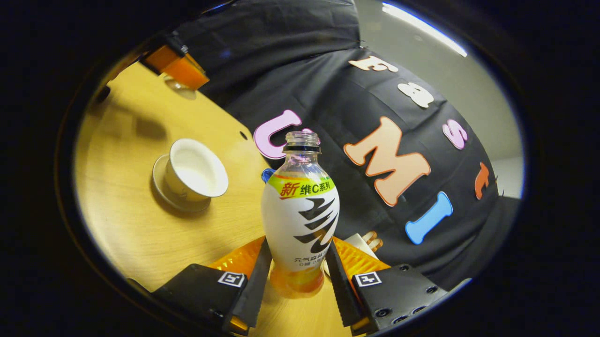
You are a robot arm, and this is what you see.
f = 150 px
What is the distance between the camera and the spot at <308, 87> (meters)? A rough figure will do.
about 0.81 meters
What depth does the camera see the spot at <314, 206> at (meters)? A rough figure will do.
about 0.09 meters
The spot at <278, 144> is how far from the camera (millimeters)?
about 766 millimeters
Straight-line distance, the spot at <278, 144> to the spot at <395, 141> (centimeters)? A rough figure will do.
about 60 centimeters
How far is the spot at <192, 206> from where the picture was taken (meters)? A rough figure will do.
about 0.16 meters
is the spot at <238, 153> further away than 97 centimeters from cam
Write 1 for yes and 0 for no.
0
